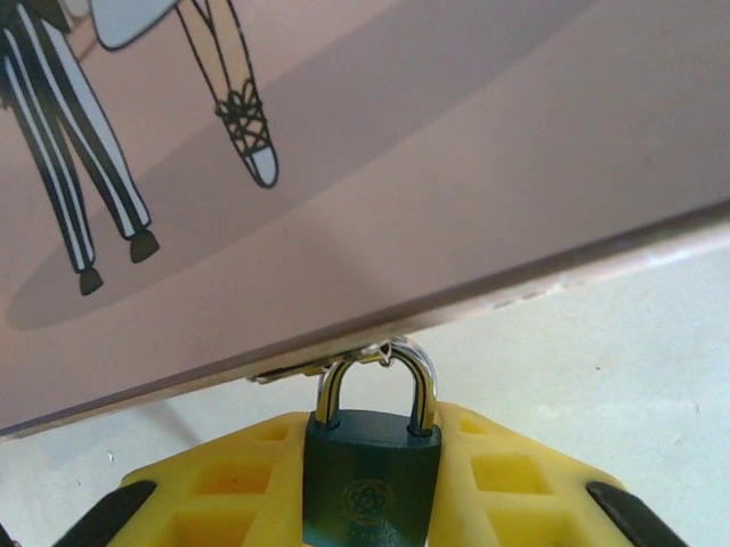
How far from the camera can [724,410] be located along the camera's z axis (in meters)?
0.104

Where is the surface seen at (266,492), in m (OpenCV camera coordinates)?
(-0.013, 0.030, 0.061)

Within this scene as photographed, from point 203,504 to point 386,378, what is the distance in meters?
0.094

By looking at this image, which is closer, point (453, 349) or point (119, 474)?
point (453, 349)

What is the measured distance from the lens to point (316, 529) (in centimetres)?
8.1

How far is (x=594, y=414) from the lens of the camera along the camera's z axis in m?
0.119

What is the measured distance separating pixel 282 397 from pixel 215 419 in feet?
0.145

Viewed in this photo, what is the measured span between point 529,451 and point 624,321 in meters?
0.056

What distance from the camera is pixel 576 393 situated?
0.393 feet

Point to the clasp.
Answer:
(365,360)

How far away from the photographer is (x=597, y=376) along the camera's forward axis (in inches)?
4.58

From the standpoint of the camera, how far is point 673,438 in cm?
11.1

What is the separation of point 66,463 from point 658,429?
0.316 m

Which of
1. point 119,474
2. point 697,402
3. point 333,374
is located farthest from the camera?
point 119,474

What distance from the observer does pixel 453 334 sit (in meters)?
0.134

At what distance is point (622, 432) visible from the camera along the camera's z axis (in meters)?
0.116

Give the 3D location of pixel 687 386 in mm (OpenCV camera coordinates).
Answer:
(78, 27, 107)

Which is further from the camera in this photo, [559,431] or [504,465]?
[559,431]
